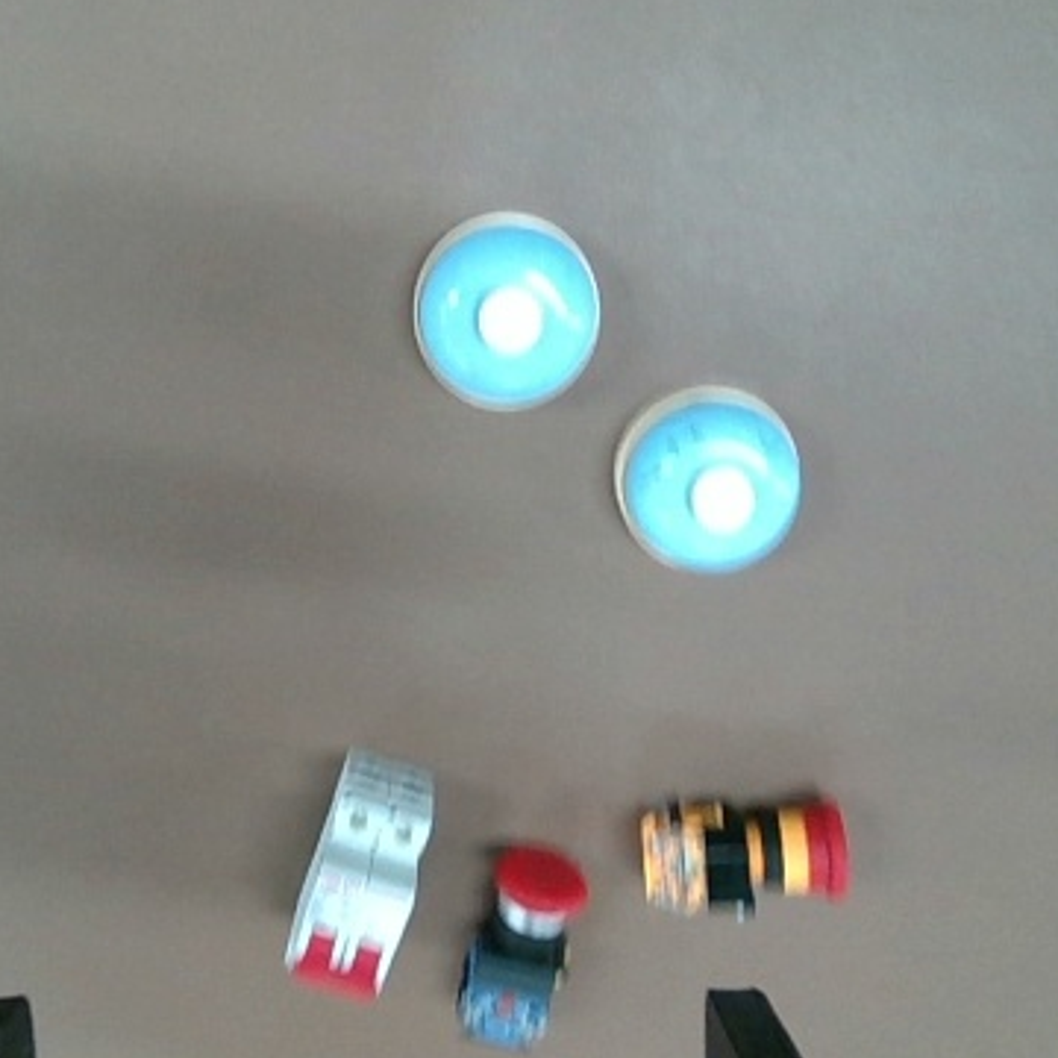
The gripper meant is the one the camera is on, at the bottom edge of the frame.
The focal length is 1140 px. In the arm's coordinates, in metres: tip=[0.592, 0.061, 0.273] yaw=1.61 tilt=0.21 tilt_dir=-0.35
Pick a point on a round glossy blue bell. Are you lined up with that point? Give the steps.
Round glossy blue bell: at (506, 301)
Going straight down, the gripper lands at: (467, 532)
Offset right in the picture: about 0.014 m
Offset up in the picture: about 0.086 m
Picture right, in the arm's axes = (cos(yaw), sin(yaw)) = (cos(1.61), sin(1.61)) = (-0.039, 0.999)
Picture up, in the arm's axes = (-sin(yaw), cos(yaw)) = (-0.999, -0.039)
Move = offset right * picture right + offset up * picture up = 0.014 * (-0.039, 0.999) + 0.086 * (-0.999, -0.039) = (-0.086, 0.011) m
Target = tip + move = (0.592, 0.061) + (-0.086, 0.011) = (0.506, 0.072) m
Distance to move = sqrt((-0.086)^2 + 0.011^2) = 0.087 m
Lined up (within 0.02 m)? 0.087 >= 0.02, so no
